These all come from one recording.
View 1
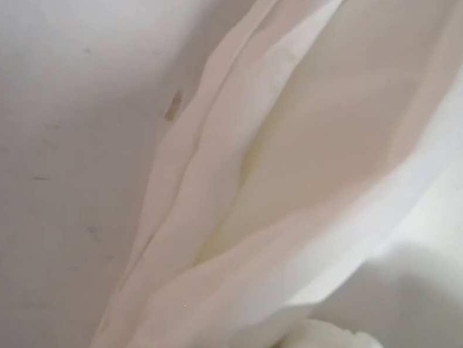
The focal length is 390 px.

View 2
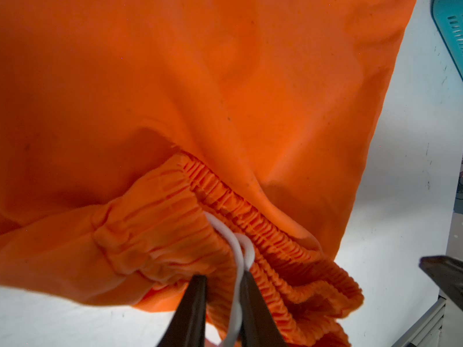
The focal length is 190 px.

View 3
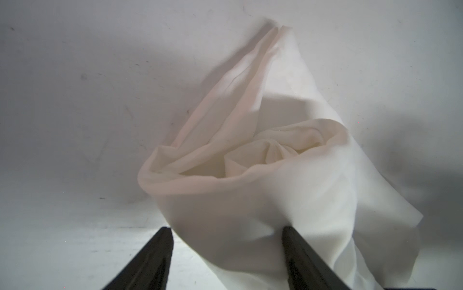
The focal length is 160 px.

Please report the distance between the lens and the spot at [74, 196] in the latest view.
~0.103 m
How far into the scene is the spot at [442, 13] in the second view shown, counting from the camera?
~0.269 m
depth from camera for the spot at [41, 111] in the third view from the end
~0.081 m
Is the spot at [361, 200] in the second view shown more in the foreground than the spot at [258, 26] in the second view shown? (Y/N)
N
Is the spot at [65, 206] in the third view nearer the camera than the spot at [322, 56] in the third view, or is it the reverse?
The spot at [65, 206] in the third view
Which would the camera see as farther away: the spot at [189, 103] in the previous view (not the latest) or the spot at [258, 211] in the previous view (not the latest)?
The spot at [258, 211] in the previous view (not the latest)
